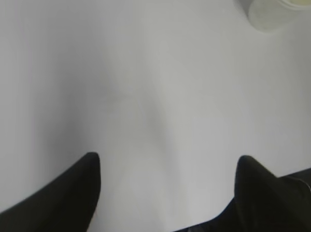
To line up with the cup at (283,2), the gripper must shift right.
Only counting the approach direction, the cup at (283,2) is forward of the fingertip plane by 8 inches.
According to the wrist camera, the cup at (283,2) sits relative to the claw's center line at 3 inches up.
